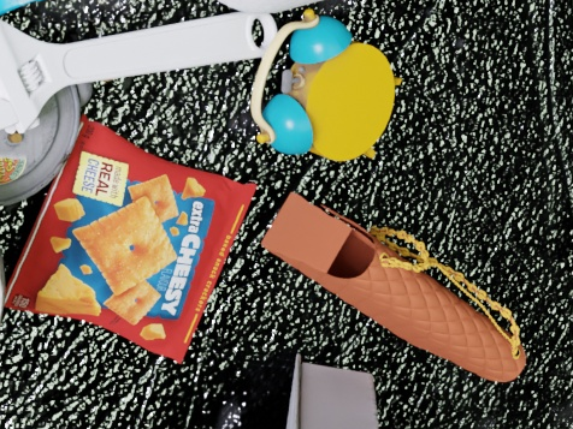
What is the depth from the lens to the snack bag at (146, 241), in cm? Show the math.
Opposite edges: (97, 122), (22, 311)
Physical size across the line of sight ≈ 13.2 cm
Size in the image = √((97 - 22)² + (311 - 122)²) = 203 px
Focal length ≈ 1100 px
Depth = focal length × physical size / size in the image = 1100 × 13.2 / 203 = 71.5 cm
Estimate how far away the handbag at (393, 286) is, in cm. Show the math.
Opposite edges: (280, 207), (524, 367)
Physical size across the line of sight ≈ 20.7 cm
Size in the image = √((524 - 280)² + (367 - 207)²) = 292 px
Depth = focal length × physical size / size in the image = 1100 × 20.7 / 292 = 78.0 cm
